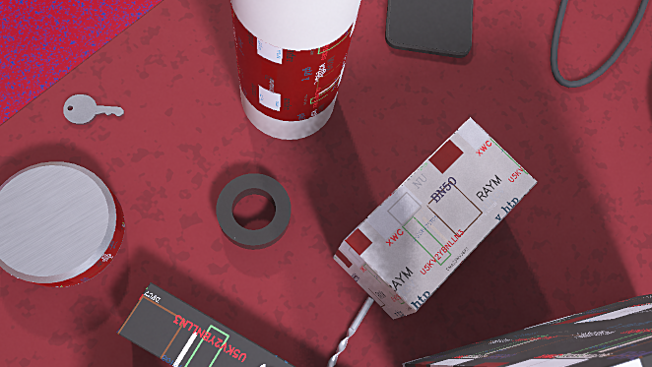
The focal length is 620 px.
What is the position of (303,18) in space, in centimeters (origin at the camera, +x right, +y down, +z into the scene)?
(-1.1, -8.5, 32.2)

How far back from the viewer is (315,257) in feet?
1.559

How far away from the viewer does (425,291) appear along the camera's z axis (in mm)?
398

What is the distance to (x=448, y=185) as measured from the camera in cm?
41.9

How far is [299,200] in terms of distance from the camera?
48.6cm

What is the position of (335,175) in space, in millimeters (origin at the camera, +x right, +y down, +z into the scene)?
(8, -6, 494)

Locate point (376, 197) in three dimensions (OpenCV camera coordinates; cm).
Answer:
(4.0, 1.1, 49.2)

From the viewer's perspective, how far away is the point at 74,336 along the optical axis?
446 mm

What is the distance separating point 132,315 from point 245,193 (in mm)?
121

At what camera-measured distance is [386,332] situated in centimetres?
46.4

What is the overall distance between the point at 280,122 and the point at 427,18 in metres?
0.169

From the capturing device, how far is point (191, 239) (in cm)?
47.1

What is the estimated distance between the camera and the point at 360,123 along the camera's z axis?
50.8cm

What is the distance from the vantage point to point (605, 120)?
0.529 metres

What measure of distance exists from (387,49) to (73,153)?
0.865 ft
